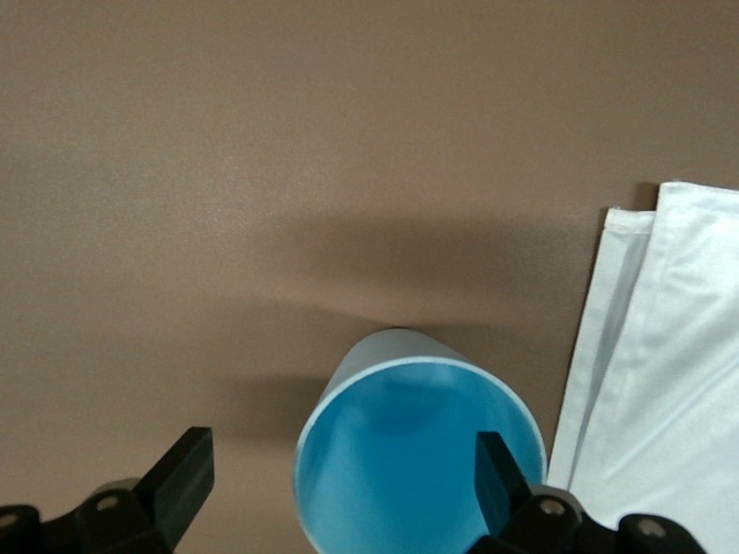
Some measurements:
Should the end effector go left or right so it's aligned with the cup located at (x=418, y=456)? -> right
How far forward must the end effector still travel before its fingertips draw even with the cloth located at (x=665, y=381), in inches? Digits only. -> 2.1
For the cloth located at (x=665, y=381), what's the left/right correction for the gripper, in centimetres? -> 15.3 right
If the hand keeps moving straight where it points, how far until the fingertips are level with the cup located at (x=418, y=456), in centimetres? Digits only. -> 3.4
